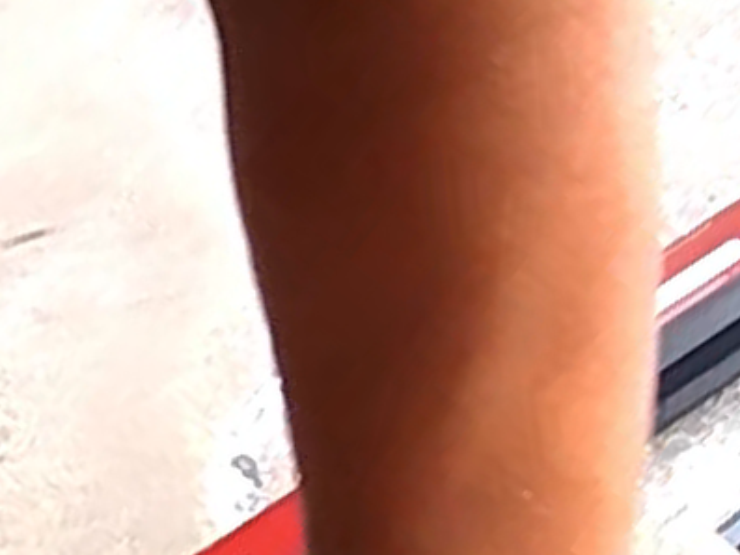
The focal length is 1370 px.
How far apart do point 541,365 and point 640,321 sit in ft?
0.077

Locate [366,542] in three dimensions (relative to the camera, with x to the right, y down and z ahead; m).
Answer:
(-0.001, 0.052, 0.270)

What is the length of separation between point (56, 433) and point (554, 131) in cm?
35.3

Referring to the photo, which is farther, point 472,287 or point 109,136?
point 109,136

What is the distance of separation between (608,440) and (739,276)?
275 millimetres

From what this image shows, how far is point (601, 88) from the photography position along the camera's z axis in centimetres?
24.3

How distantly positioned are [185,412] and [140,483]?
33 millimetres

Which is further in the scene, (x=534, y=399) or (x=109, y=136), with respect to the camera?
(x=109, y=136)

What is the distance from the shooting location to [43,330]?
571 mm

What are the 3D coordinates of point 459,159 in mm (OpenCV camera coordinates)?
(16, -20, 238)

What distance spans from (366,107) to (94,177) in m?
0.395

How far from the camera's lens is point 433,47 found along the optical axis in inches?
9.14

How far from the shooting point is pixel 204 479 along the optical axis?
1.748 feet

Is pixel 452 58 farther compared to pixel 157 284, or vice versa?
pixel 157 284

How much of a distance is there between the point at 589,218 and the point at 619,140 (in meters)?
0.015

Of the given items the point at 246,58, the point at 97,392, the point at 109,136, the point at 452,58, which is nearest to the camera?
the point at 452,58

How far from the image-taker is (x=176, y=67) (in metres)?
0.630

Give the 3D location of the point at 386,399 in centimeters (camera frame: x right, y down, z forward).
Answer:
(0.3, 2.3, 26.0)

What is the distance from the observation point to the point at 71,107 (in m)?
0.639

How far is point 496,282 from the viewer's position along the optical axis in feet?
0.813

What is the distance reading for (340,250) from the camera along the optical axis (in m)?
0.256

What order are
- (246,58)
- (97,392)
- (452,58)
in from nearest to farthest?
(452,58), (246,58), (97,392)

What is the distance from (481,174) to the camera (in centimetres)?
23.9
